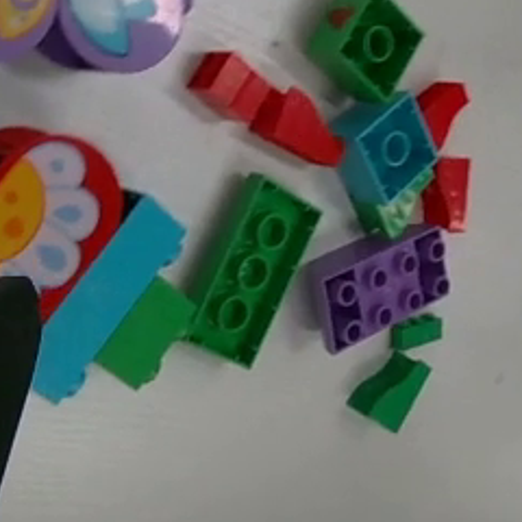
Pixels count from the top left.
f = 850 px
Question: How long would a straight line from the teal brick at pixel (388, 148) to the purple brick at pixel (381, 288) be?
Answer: about 5.3 centimeters

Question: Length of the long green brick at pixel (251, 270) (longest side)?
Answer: about 6.3 centimeters

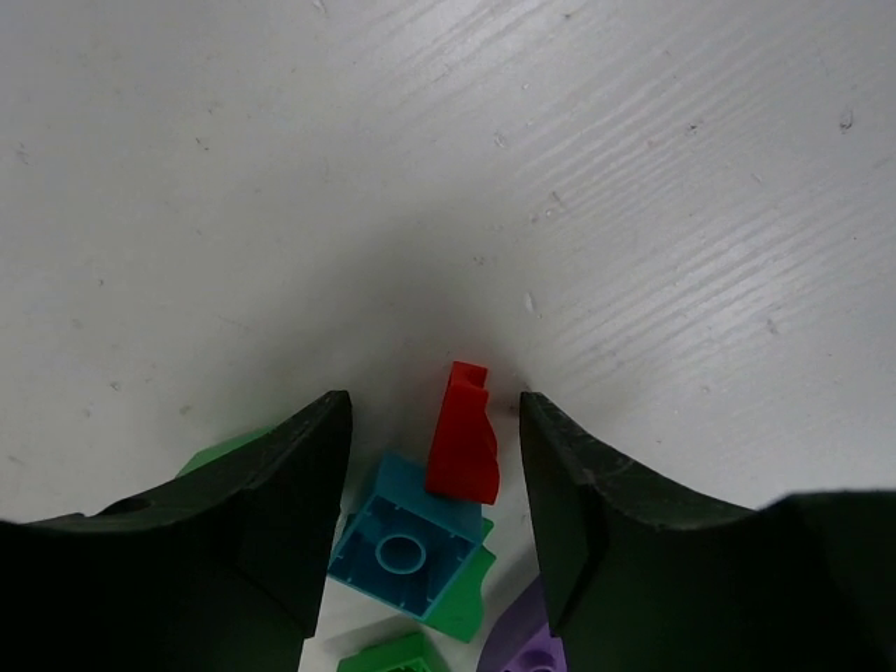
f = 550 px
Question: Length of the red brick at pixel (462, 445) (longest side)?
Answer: about 3.5 centimeters

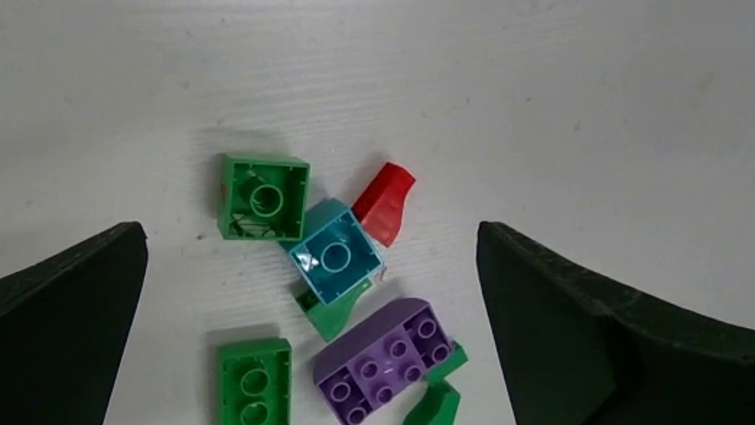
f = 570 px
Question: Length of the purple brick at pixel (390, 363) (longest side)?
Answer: about 6.1 centimeters

